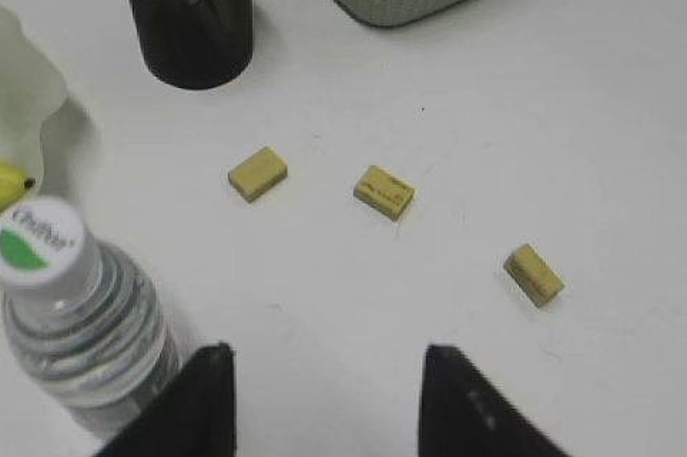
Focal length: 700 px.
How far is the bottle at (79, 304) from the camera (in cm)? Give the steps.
Physical size ≈ 5.4 cm
Edge pixels: (20, 364), (128, 256)
Apparent size = √((128 - 20)² + (364 - 256)²) = 153 px
Distance = focal length × physical size / apparent size = 700 × 5.4 / 153 = 24.7 cm
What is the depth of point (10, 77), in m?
0.440
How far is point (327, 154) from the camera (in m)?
0.451
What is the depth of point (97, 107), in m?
0.461
